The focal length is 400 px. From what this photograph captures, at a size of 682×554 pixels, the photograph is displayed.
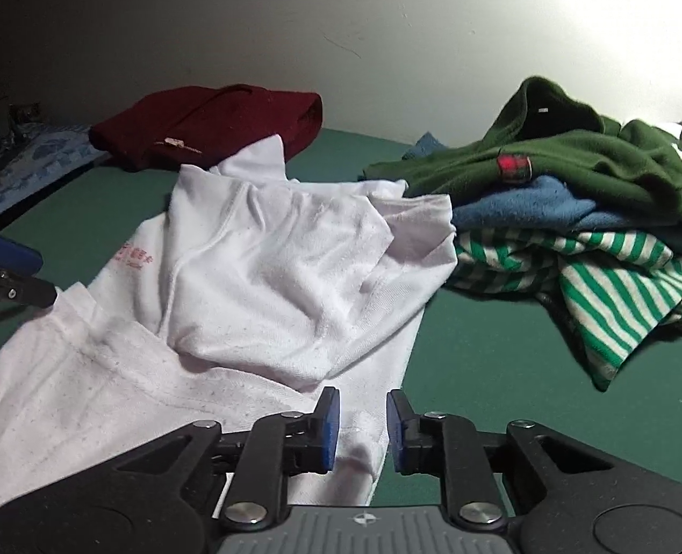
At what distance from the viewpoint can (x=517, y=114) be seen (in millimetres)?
346

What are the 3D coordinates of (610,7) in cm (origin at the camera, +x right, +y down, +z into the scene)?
(33.3, -35.5, 33.6)

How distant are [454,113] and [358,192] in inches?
10.51

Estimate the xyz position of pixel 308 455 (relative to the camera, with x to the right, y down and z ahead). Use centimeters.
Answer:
(-0.8, 4.2, 8.8)

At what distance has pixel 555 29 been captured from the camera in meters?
0.39

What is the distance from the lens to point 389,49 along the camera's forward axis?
1.604ft

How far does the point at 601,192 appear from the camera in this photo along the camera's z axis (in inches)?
9.92

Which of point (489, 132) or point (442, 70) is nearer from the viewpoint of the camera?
point (489, 132)

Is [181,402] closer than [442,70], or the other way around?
[181,402]

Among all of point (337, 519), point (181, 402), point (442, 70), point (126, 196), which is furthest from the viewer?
point (442, 70)

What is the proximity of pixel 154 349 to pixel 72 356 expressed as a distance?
0.07m

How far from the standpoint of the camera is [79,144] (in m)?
0.57

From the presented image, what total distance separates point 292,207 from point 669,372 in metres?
0.35

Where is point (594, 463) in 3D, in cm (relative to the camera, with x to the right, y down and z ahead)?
(5.0, 3.7, 6.1)

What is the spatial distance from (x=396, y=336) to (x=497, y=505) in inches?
7.79

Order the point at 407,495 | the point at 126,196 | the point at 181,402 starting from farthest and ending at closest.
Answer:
the point at 126,196, the point at 181,402, the point at 407,495

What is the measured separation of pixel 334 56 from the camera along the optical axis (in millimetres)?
520

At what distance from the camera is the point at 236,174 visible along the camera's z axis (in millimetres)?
374

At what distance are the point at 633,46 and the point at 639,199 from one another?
11.98 inches

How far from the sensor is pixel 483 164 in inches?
11.06

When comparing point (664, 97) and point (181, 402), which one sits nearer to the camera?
point (181, 402)

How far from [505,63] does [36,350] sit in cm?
58.6

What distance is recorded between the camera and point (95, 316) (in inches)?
9.67
